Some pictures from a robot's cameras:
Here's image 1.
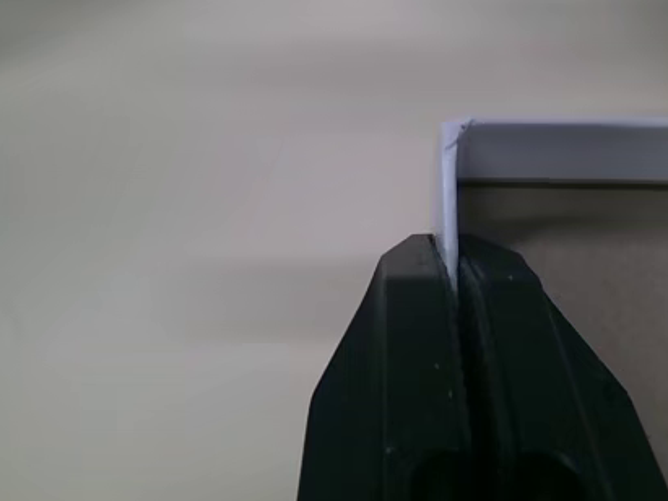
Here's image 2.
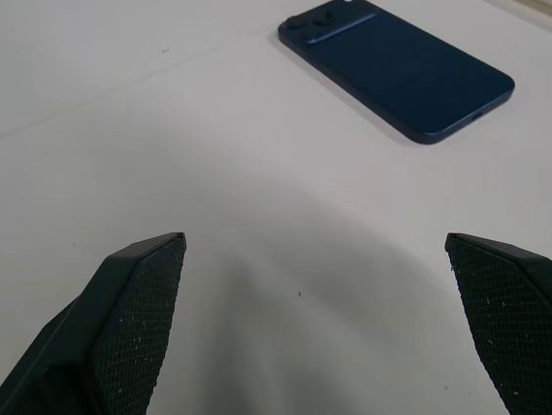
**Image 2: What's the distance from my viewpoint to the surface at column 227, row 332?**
13.6 centimeters

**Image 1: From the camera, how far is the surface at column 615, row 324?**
10.0 centimeters

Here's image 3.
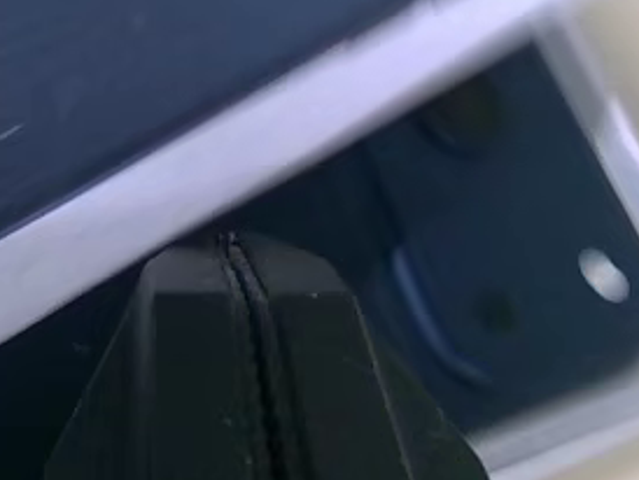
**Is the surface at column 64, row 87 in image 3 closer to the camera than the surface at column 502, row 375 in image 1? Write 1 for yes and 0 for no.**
0

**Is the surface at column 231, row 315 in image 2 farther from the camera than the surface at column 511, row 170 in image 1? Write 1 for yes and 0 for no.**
1

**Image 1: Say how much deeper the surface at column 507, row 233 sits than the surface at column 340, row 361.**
3.6 centimeters

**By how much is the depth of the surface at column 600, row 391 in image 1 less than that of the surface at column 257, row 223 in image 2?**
10.3 centimeters

